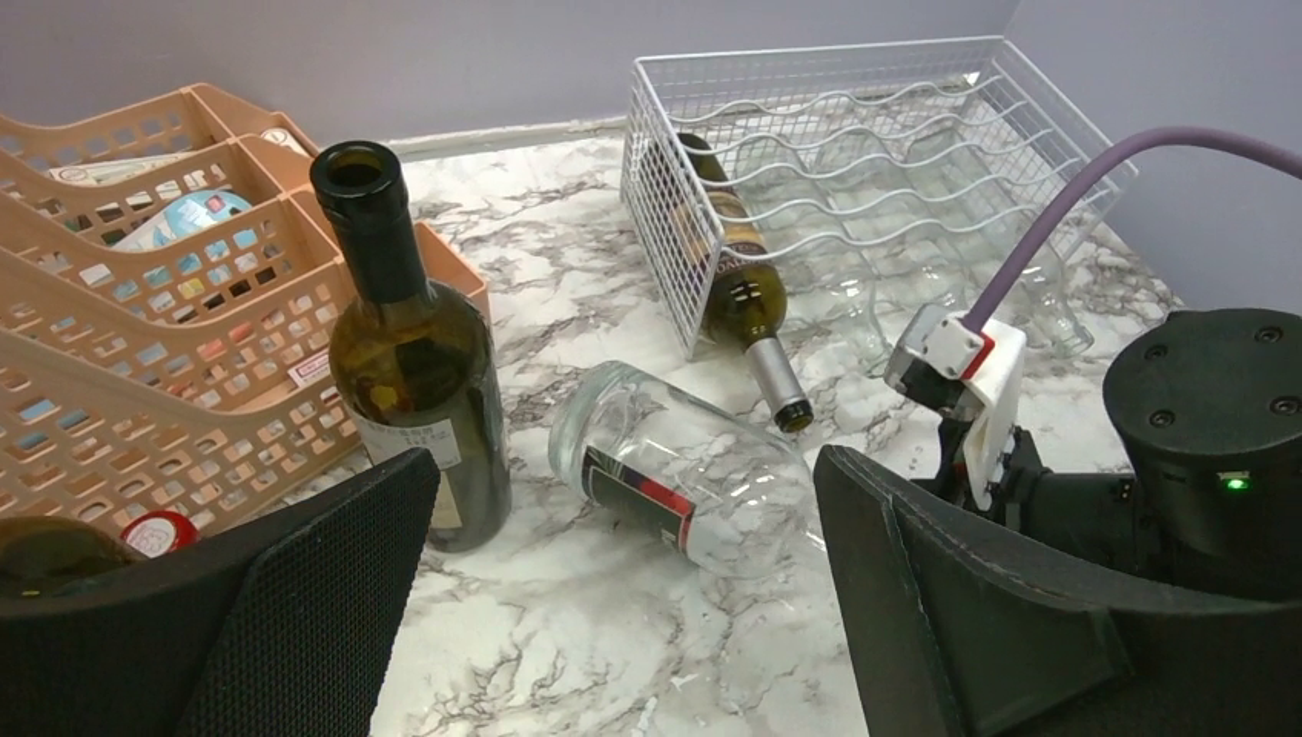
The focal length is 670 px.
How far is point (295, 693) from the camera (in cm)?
9.0
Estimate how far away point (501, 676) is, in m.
0.406
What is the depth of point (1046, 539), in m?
0.267
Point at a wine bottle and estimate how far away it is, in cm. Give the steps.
Position in the image: (413, 369)
Edge pixels: (328, 358), (489, 333)
Span in the image = sqrt((489 - 328)**2 + (358 - 333)**2) = 163 px
Physical span ~ 7.0 cm
Distance = focal length * physical span / span in the image = 670 * 7.0 / 163 = 28.8 cm
